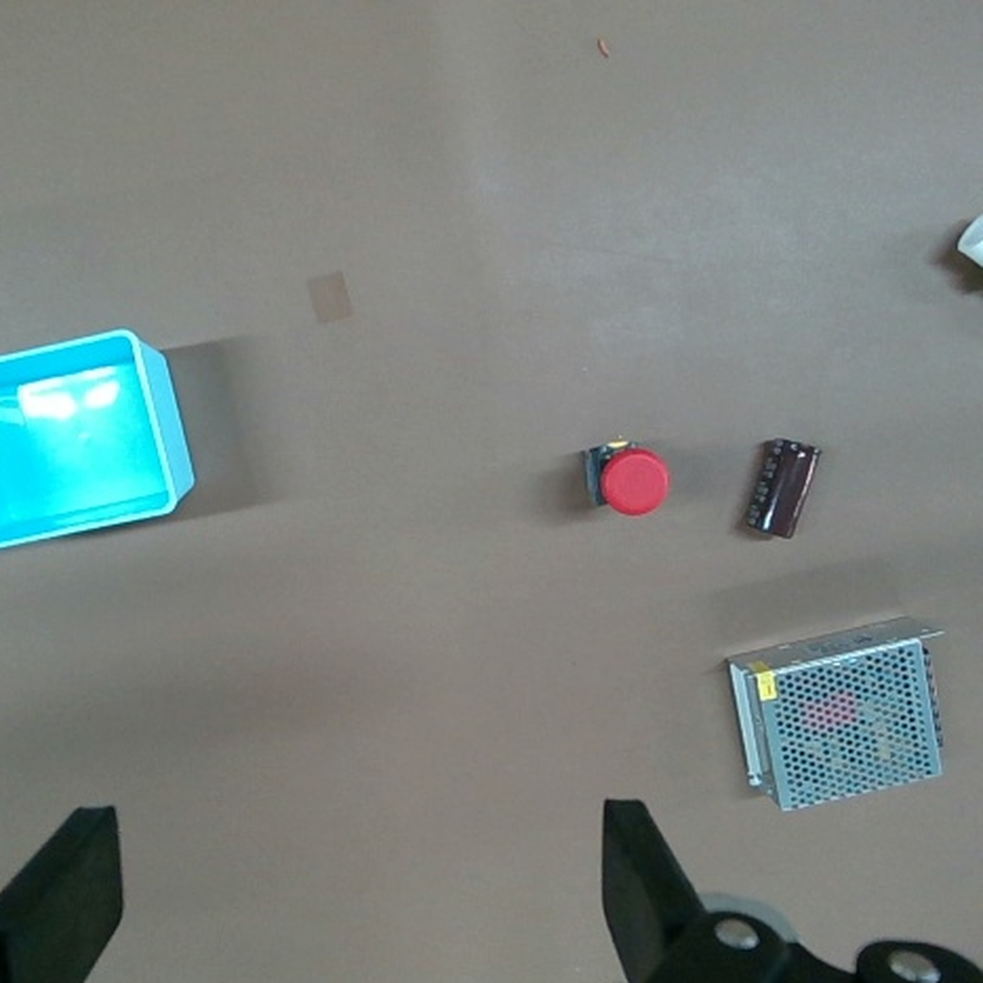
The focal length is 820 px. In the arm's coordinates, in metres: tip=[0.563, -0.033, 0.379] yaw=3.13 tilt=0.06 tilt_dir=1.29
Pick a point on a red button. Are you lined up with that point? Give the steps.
Red button: pixel (636, 472)
Spot straight below the gripper: (411, 521)
Error right in the image ≈ 0.132 m
Error up in the image ≈ 0.039 m
Image right, in the arm's axes = (cos(yaw), sin(yaw)) = (cos(3.13), sin(3.13)) = (-1.000, 0.012)
Image up, in the arm's axes = (-sin(yaw), cos(yaw)) = (-0.012, -1.000)
Move = error right * image right + error up * image up = 0.132 * (-1.000, 0.012) + 0.039 * (-0.012, -1.000) = (-0.132, -0.037) m
Target = tip + move = (0.563, -0.033) + (-0.132, -0.037) = (0.431, -0.070) m
Distance to move = sqrt((-0.132)^2 + (-0.037)^2) = 0.137 m
Lined up (within 0.02 m)? 0.137 >= 0.02, so no
